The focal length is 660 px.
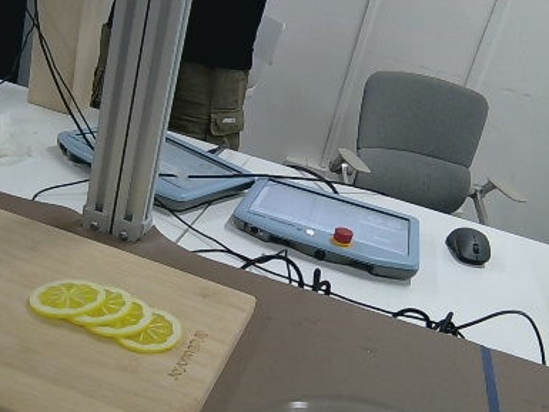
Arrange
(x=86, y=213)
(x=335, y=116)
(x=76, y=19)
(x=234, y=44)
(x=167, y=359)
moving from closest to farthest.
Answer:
(x=167, y=359), (x=86, y=213), (x=76, y=19), (x=234, y=44), (x=335, y=116)

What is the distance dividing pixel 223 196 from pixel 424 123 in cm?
121.1

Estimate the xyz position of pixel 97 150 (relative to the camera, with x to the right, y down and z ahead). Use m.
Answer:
(-0.174, -0.055, 0.650)

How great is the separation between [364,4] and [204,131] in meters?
1.049

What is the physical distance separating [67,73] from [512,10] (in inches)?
64.98

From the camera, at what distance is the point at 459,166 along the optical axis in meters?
2.200

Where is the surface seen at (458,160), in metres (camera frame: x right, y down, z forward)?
(0.610, -0.151, 2.205)

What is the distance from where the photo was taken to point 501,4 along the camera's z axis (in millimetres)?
2320

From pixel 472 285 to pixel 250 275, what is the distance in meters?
0.507

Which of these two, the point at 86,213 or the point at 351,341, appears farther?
the point at 86,213

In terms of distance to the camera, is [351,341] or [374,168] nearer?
[351,341]

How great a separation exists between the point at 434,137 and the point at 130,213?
1.660m

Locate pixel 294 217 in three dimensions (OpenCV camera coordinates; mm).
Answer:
(32, 18, 1057)

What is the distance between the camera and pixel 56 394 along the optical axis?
43.3 cm

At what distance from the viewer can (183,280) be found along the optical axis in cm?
60.9

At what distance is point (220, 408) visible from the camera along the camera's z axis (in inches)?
19.11

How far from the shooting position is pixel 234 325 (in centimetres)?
56.2

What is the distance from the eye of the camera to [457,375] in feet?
1.995

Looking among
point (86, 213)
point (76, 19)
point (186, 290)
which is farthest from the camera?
point (76, 19)

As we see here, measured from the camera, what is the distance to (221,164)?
1187 millimetres

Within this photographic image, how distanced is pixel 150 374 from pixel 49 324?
0.301 feet

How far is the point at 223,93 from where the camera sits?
1.639 metres

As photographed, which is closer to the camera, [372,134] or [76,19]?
[76,19]
